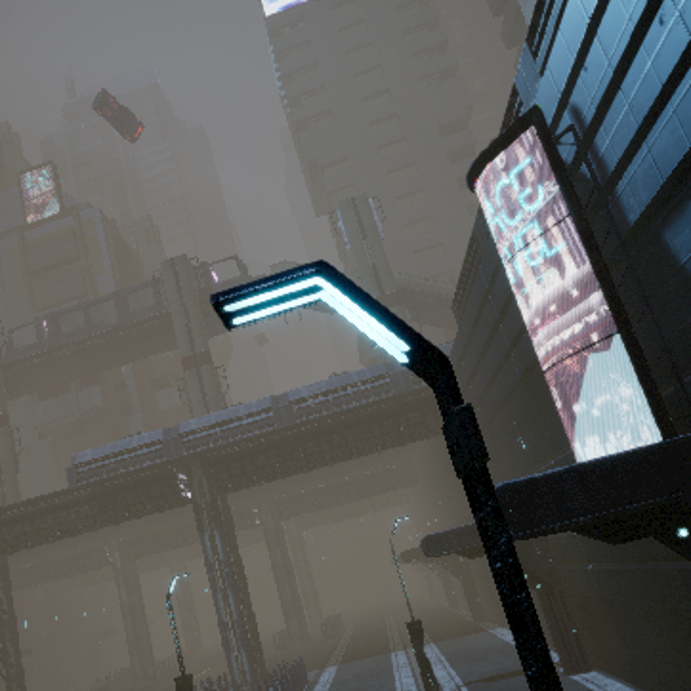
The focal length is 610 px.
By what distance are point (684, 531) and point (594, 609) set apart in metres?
10.8

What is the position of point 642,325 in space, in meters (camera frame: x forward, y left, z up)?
(11.34, -4.89, 0.20)

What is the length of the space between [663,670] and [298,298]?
48.2ft

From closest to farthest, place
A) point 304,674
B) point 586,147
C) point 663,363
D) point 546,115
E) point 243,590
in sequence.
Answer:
1. point 663,363
2. point 586,147
3. point 546,115
4. point 304,674
5. point 243,590

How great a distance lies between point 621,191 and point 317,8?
70.9 m

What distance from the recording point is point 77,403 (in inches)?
2136

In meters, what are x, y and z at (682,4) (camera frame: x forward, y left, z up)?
(8.53, -3.78, 3.80)

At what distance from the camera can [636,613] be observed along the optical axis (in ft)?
46.6

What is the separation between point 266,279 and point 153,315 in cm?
4665

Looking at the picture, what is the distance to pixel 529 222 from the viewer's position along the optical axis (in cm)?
1455

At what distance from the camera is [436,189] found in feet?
211

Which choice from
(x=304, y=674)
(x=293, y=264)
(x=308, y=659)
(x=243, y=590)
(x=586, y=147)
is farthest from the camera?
(x=293, y=264)

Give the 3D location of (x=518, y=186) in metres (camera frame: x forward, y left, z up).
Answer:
(14.72, -3.59, 3.27)

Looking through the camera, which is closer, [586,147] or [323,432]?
[586,147]

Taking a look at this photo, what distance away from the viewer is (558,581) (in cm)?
1847

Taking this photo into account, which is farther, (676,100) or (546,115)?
(546,115)

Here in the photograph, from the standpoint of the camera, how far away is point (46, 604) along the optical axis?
5625 centimetres

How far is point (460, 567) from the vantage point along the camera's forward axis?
116ft

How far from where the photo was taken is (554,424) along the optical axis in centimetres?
1662

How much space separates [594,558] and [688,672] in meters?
3.34

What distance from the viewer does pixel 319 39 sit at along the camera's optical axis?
71.5 metres

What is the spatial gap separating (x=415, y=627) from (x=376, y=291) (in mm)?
29444

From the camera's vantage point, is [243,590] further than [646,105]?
Yes
